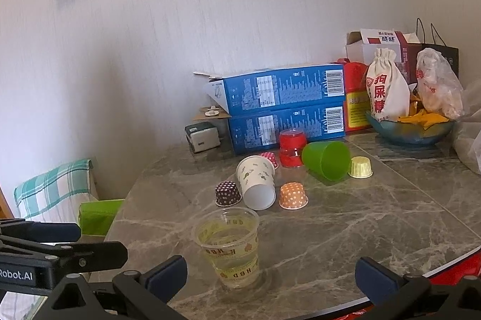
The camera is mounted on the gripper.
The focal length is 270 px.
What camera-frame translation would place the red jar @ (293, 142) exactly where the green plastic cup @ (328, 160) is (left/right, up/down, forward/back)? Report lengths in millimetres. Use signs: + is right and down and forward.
+60, +48, -73

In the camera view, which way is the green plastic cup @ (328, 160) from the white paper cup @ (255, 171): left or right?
right

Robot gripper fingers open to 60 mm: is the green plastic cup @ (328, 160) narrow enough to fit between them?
no

